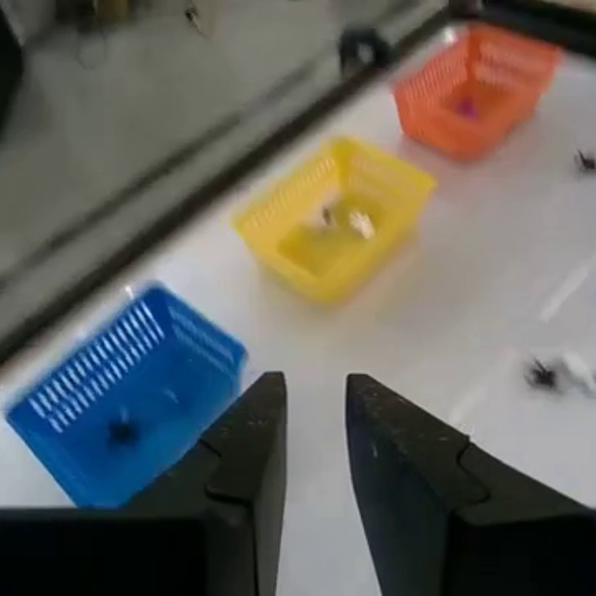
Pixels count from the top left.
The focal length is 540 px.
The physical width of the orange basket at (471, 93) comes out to 165 mm.
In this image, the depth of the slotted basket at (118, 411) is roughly 439 mm.
